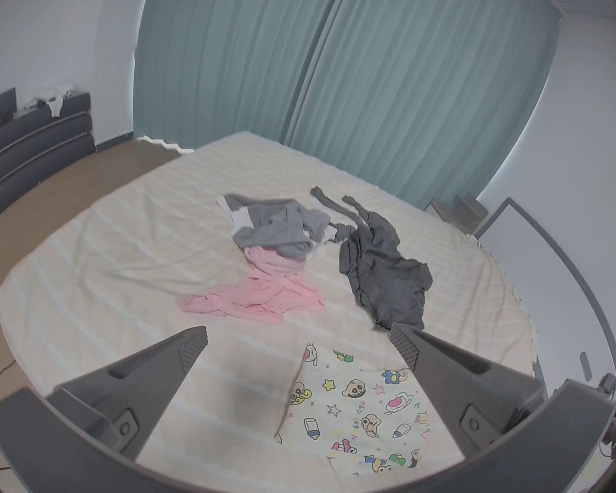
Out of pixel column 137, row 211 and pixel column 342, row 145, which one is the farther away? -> Pixel column 342, row 145
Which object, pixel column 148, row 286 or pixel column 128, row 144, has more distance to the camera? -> Pixel column 128, row 144
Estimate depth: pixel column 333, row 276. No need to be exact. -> 551 mm
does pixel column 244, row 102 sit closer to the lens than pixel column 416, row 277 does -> No
